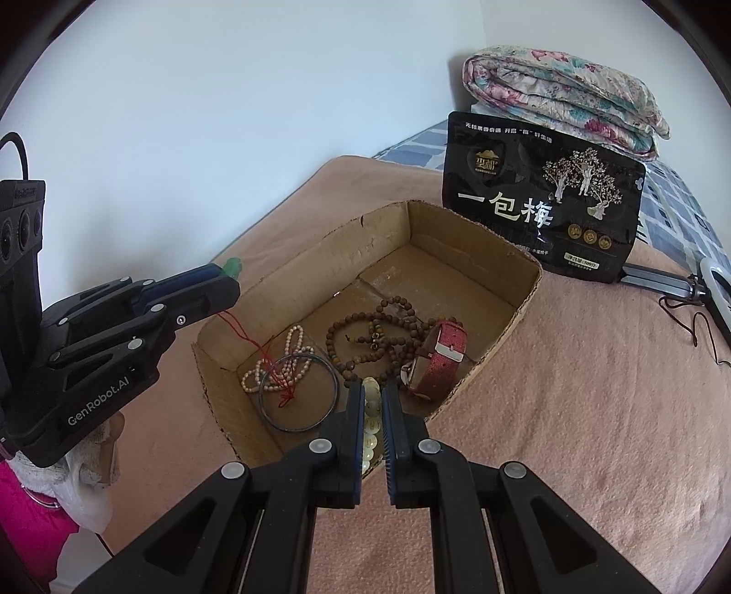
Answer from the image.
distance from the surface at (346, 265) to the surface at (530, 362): 19.8 cm
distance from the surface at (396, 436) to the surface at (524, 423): 15.3 cm
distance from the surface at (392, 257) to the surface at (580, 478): 28.2 cm
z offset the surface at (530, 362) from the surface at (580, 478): 7.0 cm
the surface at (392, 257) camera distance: 30.4 cm
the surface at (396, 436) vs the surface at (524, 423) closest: the surface at (396, 436)
